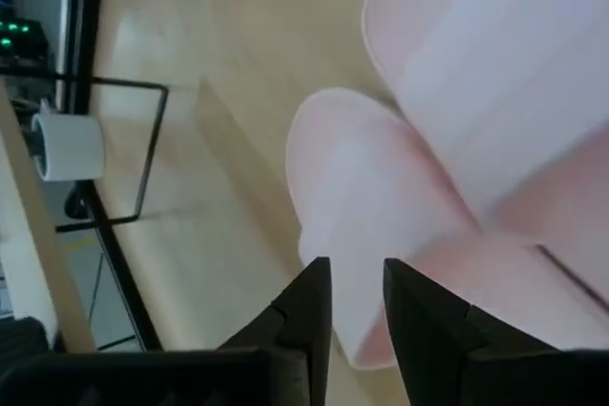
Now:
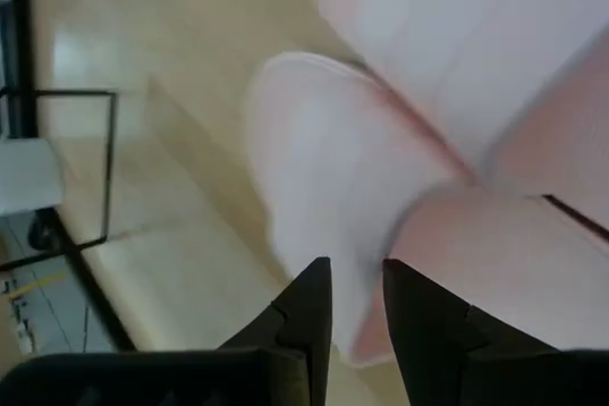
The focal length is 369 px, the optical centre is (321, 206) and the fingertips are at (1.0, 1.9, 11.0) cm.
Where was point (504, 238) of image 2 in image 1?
[498, 278]
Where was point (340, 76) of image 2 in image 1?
[377, 118]
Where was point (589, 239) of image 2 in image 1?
[569, 289]
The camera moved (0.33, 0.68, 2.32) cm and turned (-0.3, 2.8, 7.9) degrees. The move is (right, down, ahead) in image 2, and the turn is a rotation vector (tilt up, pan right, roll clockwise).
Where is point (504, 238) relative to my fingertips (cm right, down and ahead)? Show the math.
Match in image 1: (498, 278)
Lens distortion: small
Corrected for the turn = (498, 278) rotated by (0.3, -2.8, -7.9) degrees = (484, 251)
Shift in x = 484 − 504 = -20 px
Pixels from centre = 484 − 321 = 163 px
Depth = (focal length × move right − pixels from centre × move ahead) / shift = (369 × 0.33 − 163 × 2.32) / (-20) = (121.77 − 378.16) / (-20) = -256.39 / (-20) = 12.8 cm
Right of the camera = (x − centre x) × depth / focal length = (504 − 321) × 12.8 / 369 = 6.3 cm
Down from the camera = (y − centre y) × depth / focal length = (238 − 206) × 12.8 / 369 = 1.1 cm
Offset = (right, down, depth) − fingertips = (6.3, 1.1, 12.8) − (1.0, 1.9, 11.0) = (5.3, -0.8, 1.8) cm
Is that point where the fingertips would close? no
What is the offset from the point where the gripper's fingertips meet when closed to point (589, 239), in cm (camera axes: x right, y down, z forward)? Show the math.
Match in image 1: (569, 289)
Lens distortion: small
Corrected for the turn = (569, 289) rotated by (0.3, -2.8, -7.9) degrees = (552, 252)
Shift in x = 552 − 589 = -37 px
Pixels from centre = 552 − 321 = 231 px
Depth = (focal length × move right − pixels from centre × move ahead) / shift = (369 × 0.33 − 231 × 2.32) / (-37) = (121.77 − 535.92) / (-37) = -414.15 / (-37) = 11.2 cm
Right of the camera = (x − centre x) × depth / focal length = (589 − 321) × 11.2 / 369 = 8.1 cm
Down from the camera = (y − centre y) × depth / focal length = (239 − 206) × 11.2 / 369 = 1.0 cm
Offset = (right, down, depth) − fingertips = (8.1, 1.0, 11.2) − (1.0, 1.9, 11.0) = (7.1, -0.9, 0.2) cm
Is that point where the fingertips would close? no
